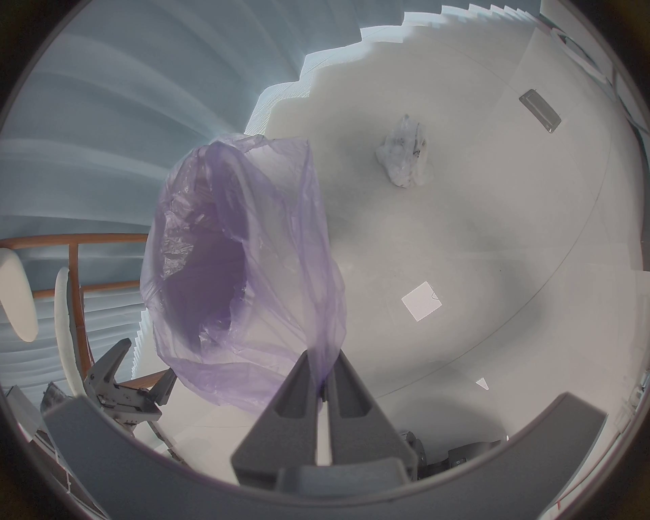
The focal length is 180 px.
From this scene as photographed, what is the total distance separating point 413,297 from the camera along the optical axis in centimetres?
29.8

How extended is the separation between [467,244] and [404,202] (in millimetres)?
141

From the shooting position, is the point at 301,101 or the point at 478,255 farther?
the point at 301,101

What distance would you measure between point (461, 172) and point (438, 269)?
193 millimetres

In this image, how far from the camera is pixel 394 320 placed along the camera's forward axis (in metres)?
0.310

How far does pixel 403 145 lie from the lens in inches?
9.39

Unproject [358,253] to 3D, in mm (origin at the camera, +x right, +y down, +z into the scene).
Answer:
(65, -13, 333)

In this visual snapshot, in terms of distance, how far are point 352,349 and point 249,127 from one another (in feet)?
2.107

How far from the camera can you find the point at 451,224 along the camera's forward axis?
27.3 cm

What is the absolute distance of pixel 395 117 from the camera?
297 millimetres

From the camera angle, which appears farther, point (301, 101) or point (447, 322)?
point (301, 101)

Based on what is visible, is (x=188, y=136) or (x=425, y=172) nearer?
(x=425, y=172)

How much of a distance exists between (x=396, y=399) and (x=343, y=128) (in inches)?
24.11

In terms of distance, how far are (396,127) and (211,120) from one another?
43.3 cm

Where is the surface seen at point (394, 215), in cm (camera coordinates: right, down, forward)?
(12.9, -8.4, 30.8)

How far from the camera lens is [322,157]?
0.354 metres

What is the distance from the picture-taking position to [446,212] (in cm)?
27.6

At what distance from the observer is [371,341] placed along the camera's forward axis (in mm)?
325

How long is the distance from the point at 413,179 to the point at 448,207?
8.5cm

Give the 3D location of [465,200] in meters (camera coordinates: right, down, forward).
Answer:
(0.261, -0.110, 0.262)

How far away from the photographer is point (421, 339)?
0.956 feet
